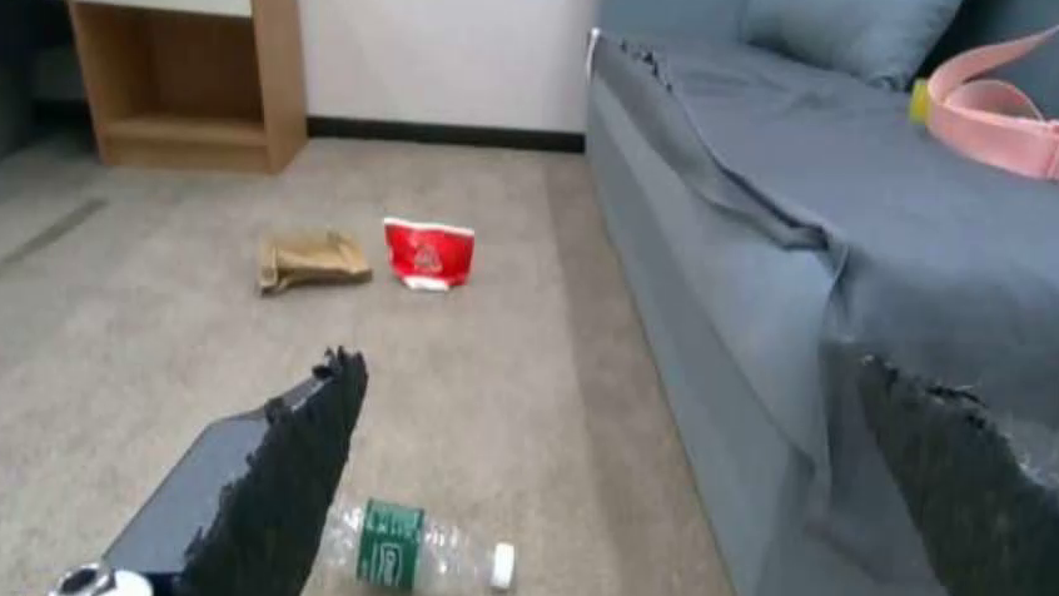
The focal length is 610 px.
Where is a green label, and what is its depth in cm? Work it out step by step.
Pixel: (391, 536)
Opposite edges: (361, 540), (418, 550)
Size in pixels = √((418 - 361)² + (550 - 540)²) = 58 px
True size ≈ 5.2 cm
Distance = focal length · true size / size in pixels = 610 · 5.2 / 58 = 54.7 cm
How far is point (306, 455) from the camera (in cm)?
9.2
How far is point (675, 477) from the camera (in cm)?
76.4
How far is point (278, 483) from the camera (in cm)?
8.4
